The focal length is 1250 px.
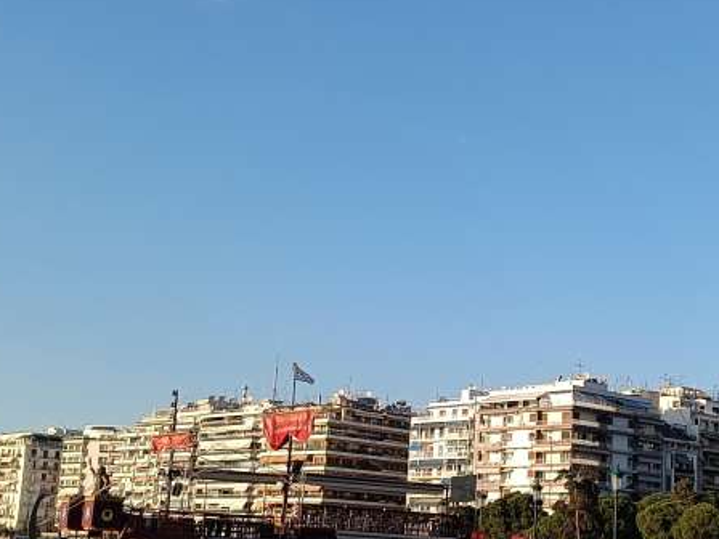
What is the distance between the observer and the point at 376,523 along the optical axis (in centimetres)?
5759

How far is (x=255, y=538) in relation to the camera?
52738mm

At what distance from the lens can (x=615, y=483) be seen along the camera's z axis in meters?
48.3

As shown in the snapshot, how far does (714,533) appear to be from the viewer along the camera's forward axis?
70.8 meters

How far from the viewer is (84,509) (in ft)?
171

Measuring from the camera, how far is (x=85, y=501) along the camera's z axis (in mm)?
52161
